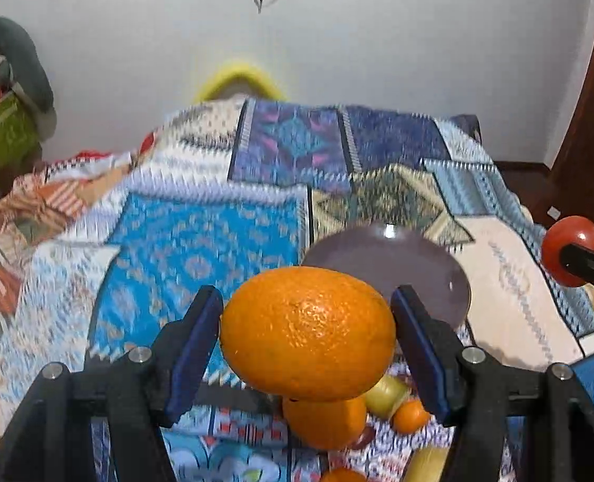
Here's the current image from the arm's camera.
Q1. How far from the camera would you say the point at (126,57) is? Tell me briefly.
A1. Close to 1022 millimetres.

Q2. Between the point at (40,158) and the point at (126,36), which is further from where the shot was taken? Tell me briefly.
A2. The point at (40,158) is further away.

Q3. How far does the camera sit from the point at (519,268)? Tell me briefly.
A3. That's 376 millimetres.

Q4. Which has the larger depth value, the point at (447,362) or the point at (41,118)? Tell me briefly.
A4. The point at (41,118) is the farther one.

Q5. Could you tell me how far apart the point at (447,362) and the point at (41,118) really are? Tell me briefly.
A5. About 1696 millimetres.

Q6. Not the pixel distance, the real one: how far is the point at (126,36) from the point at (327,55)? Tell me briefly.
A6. I'd say 844 millimetres.

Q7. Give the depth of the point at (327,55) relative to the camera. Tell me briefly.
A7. I'd estimate 1175 millimetres.

